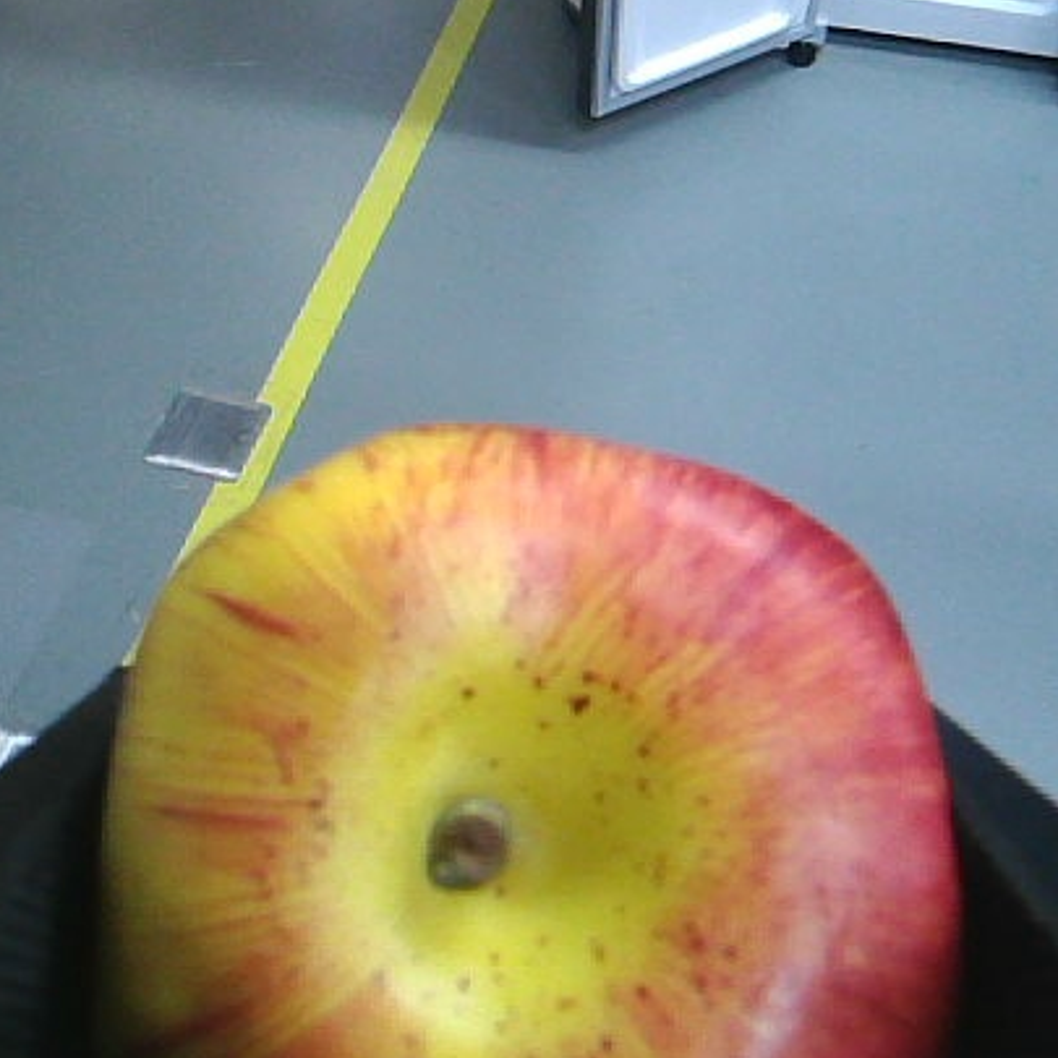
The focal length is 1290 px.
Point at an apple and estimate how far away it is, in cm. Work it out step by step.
Location: (529, 792)
Edge pixels: (113, 769), (941, 769)
Apparent span = 941 - 113 = 828 px
Actual span ≈ 6.2 cm
Distance from the camera = focal length × actual span / apparent span = 1290 × 6.2 / 828 = 9.7 cm
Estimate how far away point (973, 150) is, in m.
1.819
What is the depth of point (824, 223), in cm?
173.5
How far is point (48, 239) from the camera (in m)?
1.745
